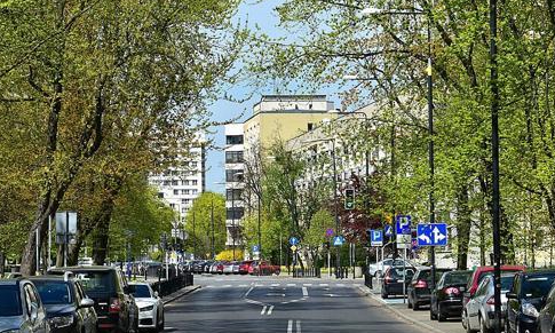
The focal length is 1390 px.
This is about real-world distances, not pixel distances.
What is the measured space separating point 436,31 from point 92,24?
11.8 meters

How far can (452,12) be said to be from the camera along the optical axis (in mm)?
37252

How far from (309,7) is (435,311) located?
10105 millimetres

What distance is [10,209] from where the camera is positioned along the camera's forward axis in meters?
54.2

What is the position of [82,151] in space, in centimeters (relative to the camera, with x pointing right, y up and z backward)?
(-626, 48, -4460)

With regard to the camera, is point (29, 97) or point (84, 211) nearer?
point (29, 97)

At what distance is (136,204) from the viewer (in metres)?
61.1

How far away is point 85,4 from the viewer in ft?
132

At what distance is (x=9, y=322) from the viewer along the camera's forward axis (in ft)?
65.2

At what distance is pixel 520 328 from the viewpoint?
89.5 feet

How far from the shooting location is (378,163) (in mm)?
53718

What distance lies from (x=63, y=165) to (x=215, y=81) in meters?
7.16

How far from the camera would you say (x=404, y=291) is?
5897cm

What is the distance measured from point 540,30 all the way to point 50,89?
14642mm

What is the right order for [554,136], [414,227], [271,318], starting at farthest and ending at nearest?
1. [414,227]
2. [271,318]
3. [554,136]

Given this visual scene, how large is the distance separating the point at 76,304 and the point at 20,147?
21451 mm

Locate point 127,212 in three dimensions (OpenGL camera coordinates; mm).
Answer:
(-6429, -1963, -59496)

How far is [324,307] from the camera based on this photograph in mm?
53770

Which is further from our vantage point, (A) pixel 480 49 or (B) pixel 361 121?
(B) pixel 361 121

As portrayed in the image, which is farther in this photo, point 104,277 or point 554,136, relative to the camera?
point 554,136

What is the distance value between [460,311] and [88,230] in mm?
15741

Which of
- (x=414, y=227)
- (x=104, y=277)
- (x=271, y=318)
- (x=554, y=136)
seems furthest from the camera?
(x=414, y=227)

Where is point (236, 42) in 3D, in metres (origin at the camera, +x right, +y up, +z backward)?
(-1.35, 4.05, -45.57)
